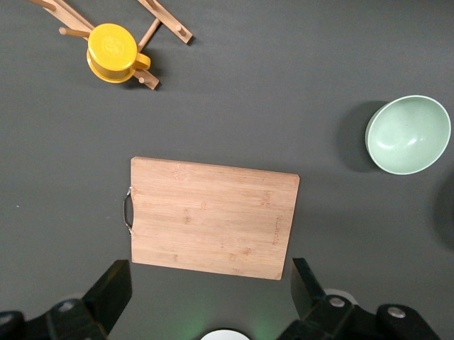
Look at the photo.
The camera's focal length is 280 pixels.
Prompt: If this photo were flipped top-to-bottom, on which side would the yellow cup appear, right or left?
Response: Left

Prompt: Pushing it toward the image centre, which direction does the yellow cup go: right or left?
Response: Right

